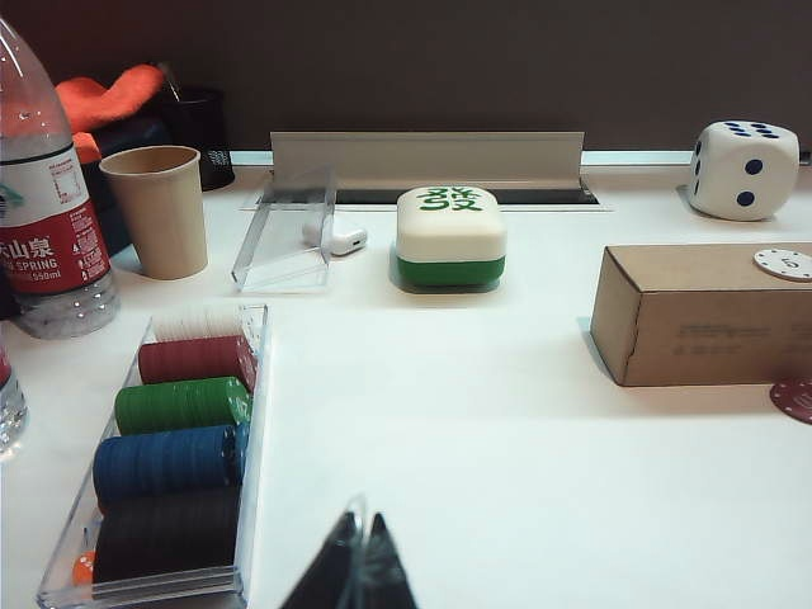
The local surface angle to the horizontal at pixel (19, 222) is 89°.
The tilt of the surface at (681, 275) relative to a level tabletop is 1°.
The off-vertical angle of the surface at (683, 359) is 3°.
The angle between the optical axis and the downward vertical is 59°.
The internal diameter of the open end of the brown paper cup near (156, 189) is 60 millimeters.
